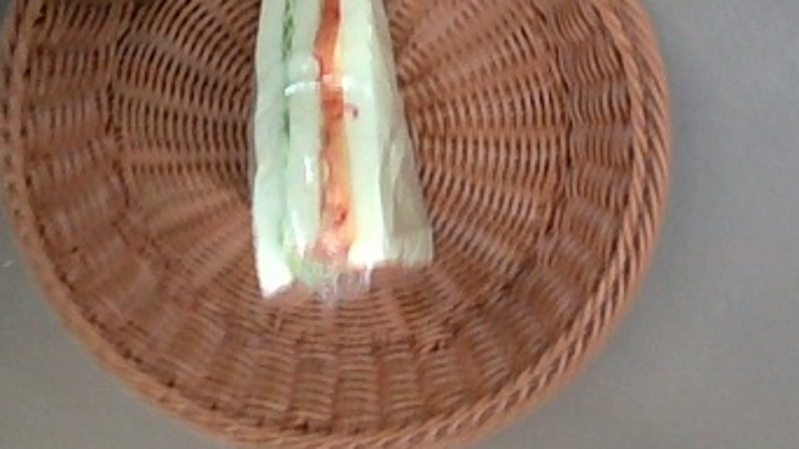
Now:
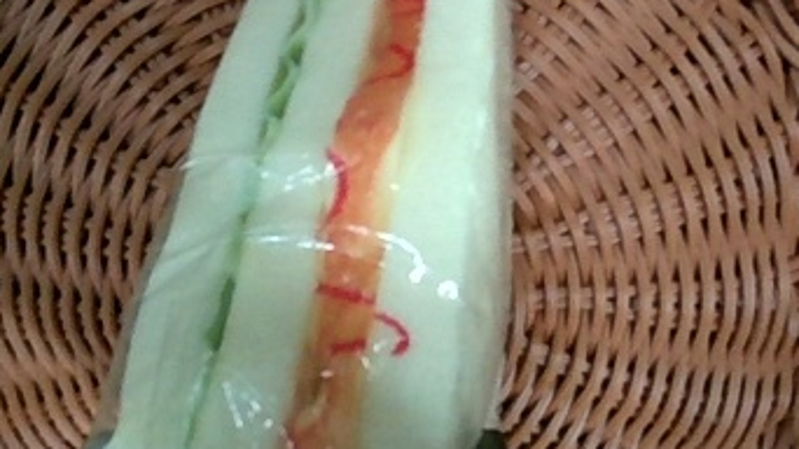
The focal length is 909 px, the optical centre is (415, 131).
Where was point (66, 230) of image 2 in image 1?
[196, 131]
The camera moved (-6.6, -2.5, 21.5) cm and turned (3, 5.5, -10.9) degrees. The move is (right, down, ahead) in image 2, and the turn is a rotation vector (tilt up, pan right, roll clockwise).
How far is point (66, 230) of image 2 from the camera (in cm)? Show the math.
In image 1: (196, 131)
Lens distortion: small
With the camera's turn undone = (196, 131) rotated by (-3, -5.5, 10.9) degrees = (101, 128)
Shift in y = 128 − 230 = -102 px
Pixels from centre = 128 − 131 = -3 px
Depth = (focal length × move down − pixels from centre × move ahead) ÷ shift = (909 × (-2.5) − (-3) × 21.5) ÷ (-102) = (-2272.5 − (-64.5)) ÷ (-102) = -2208 ÷ (-102) = 21.6 cm
